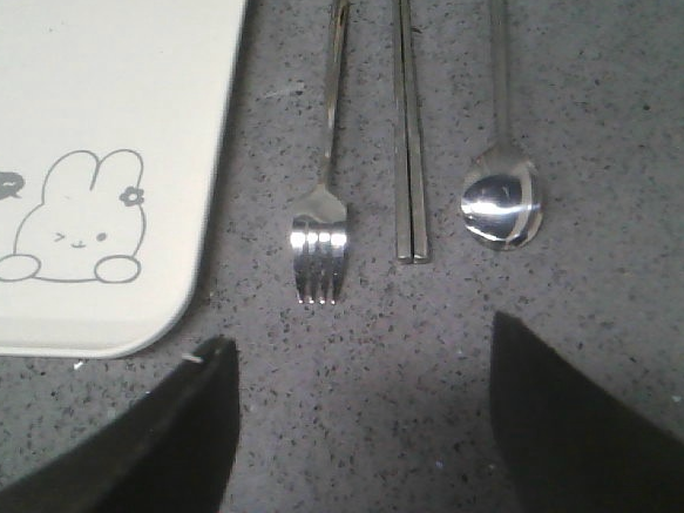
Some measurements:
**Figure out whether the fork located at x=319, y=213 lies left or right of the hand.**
I'd say left.

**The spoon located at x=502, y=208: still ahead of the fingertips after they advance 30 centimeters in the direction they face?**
no

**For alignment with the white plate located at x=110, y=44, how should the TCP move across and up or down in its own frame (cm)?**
Move 14.2 centimeters left and 4.8 centimeters up.

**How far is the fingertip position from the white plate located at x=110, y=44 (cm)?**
My estimate: 28.3 centimeters.

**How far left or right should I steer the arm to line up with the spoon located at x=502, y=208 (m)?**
My estimate is 0.063 meters right.

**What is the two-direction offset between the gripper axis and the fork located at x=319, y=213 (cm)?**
You'd move 2.1 centimeters left and 2.1 centimeters down.

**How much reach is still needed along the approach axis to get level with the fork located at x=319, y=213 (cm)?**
Looks like 15.3 centimeters.

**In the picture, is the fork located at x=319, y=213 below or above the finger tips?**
In the picture, the fork located at x=319, y=213 is above the finger tips.

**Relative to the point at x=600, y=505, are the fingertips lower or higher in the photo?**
In the photo, the fingertips appear higher than the point at x=600, y=505.

